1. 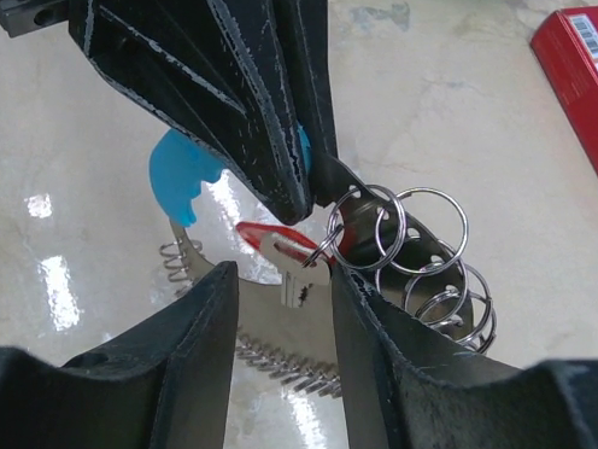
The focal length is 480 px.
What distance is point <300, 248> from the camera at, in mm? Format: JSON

{"value_mm": 155}

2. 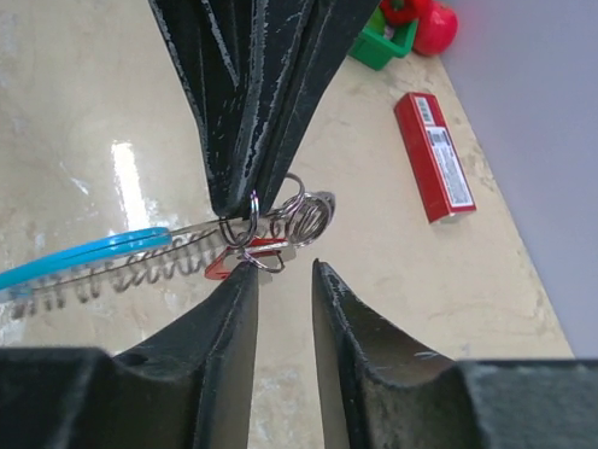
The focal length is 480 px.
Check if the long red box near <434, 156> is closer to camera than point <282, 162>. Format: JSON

{"value": false}

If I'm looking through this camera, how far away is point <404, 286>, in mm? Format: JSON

{"value_mm": 600}

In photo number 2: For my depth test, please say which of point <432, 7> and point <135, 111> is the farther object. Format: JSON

{"value": "point <432, 7>"}

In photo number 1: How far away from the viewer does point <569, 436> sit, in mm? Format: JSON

{"value_mm": 31}

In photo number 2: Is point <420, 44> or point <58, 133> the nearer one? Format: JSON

{"value": "point <58, 133>"}

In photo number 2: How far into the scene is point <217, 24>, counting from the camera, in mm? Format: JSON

{"value_mm": 124}

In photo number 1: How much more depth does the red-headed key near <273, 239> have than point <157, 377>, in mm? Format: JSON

{"value_mm": 98}

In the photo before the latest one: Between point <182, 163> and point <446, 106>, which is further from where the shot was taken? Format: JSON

{"value": "point <446, 106>"}

